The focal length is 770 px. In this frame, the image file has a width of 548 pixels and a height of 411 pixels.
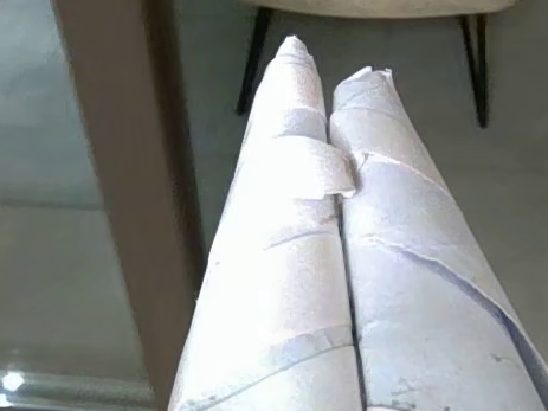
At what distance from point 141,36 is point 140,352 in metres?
0.567

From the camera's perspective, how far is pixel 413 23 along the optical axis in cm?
217.7

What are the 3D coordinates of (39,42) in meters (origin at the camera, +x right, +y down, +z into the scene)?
(-0.222, -0.154, 0.712)

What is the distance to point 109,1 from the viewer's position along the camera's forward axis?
666 mm

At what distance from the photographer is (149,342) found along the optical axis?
107.5 centimetres

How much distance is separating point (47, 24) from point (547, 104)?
153.3 cm

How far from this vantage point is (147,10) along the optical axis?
0.682 m

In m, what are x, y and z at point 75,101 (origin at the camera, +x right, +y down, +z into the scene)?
(-0.199, -0.104, 0.759)

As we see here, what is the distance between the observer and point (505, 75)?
6.617 feet

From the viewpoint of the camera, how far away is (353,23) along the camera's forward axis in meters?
2.188

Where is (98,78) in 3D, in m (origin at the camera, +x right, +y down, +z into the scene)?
(-0.170, -0.122, 0.733)

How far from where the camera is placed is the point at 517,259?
1.612 metres

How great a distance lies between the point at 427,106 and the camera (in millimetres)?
1947

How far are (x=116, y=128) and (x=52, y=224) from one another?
0.637 ft

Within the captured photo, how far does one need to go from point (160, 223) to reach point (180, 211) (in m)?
0.027

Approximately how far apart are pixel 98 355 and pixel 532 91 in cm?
134.3

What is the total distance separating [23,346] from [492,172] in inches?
44.55

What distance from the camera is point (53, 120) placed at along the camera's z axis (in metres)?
0.786
